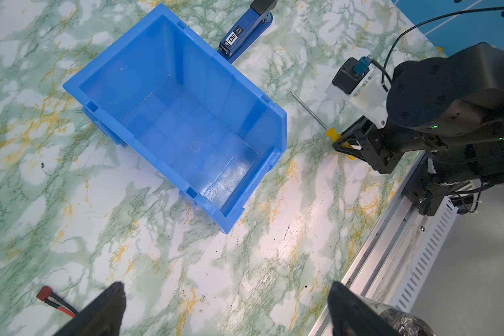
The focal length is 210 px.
Relative to the blue bin @ x=159, y=91, is steering to the right a move toward or away from it?
away from
To move the blue bin @ x=159, y=91 to the centre of the picture, should it be slid right or left?
right
Where, left or right, would the yellow handle @ x=333, y=135 be in a top-bottom flipped copy of the picture?
right
